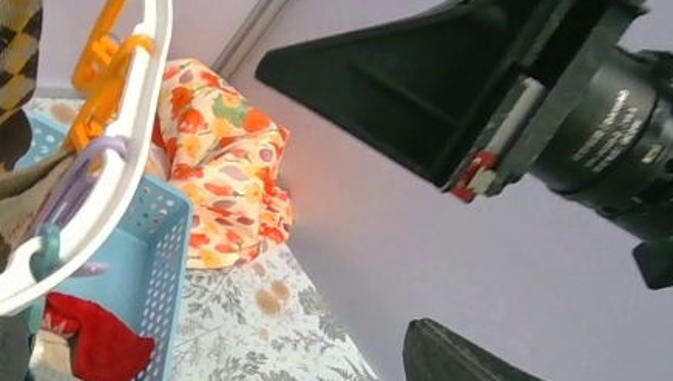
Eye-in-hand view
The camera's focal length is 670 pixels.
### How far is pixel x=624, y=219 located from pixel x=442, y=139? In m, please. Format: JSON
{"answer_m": 0.087}

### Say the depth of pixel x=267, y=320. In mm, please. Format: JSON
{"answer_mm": 815}

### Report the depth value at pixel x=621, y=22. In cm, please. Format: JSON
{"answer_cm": 24.6}

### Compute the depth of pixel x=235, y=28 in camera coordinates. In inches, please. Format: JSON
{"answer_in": 40.4}

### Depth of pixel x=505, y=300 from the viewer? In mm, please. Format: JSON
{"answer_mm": 871}

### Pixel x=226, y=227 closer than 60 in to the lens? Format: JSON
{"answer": true}

